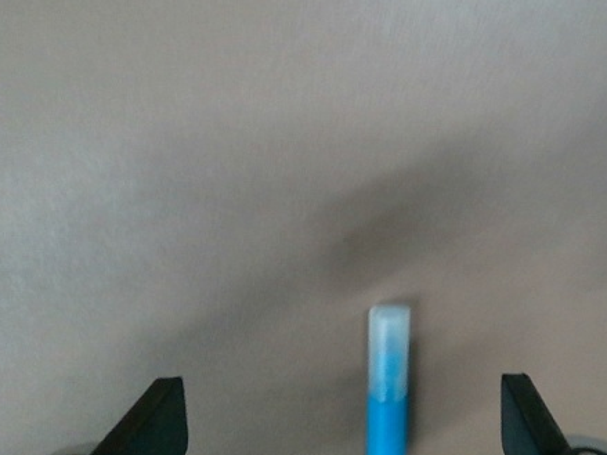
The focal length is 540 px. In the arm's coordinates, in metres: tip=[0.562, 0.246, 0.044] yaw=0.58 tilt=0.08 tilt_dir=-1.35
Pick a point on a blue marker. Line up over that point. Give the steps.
Blue marker: pixel (390, 320)
Where the gripper would land: (354, 317)
Error right in the image ≈ 0.014 m
Error up in the image ≈ 0.001 m
Image right, in the arm's axes = (cos(yaw), sin(yaw)) = (cos(0.58), sin(0.58)) = (0.836, 0.548)
Image up, in the arm's axes = (-sin(yaw), cos(yaw)) = (-0.548, 0.836)
Move = error right × image right + error up × image up = 0.014 × (0.836, 0.548) + 0.001 × (-0.548, 0.836) = (0.011, 0.009) m
Goal = tip + move = (0.562, 0.246) + (0.011, 0.009) = (0.573, 0.255) m
Length of the move = √(0.011² + 0.009²) = 0.014 m
Lined up to begin with (within 0.02 m)? 0.014 < 0.02, so yes
